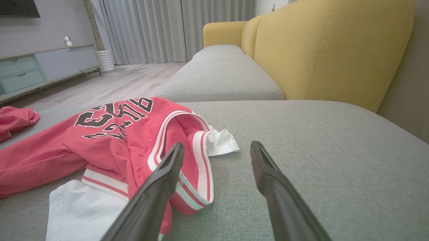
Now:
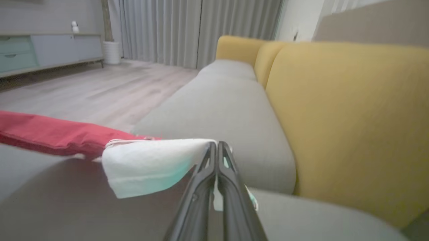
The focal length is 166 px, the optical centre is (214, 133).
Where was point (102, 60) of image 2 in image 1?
[99, 69]
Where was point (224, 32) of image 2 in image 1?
[207, 23]
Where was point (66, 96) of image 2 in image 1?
[79, 101]
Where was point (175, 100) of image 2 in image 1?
[181, 72]
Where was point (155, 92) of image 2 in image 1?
[155, 85]
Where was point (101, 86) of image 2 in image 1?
[106, 89]
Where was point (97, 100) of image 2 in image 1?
[107, 99]
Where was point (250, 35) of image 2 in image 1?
[232, 21]
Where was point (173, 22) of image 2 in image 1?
[156, 21]
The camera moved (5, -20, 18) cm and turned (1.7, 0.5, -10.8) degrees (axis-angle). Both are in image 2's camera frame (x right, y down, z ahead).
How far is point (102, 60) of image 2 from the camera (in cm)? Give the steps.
Same point in image 1: (99, 69)
Lens distortion: small
Without the rotation = (99, 69) rotated by (-1.7, -0.5, 10.8) degrees = (112, 54)
Disparity in x = 112 - 102 = 10 px
Pixels from centre = 112 - 214 = -102 px
Depth = (focal length * move right - pixels from centre * move ahead) / disparity = (166 * 5 - (-102) * 18) / 10 = (830 - (-1836)) / 10 = 2666 / 10 = 266.6 cm
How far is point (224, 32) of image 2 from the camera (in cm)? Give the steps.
Same point in image 1: (207, 23)
Lens distortion: small
Without the rotation = (207, 23) rotated by (-1.7, -0.5, 10.8) degrees = (226, 30)
Disparity in x = 226 - 224 = 2 px, too small to triangulate
Estimated depth ≈ 318.0 cm
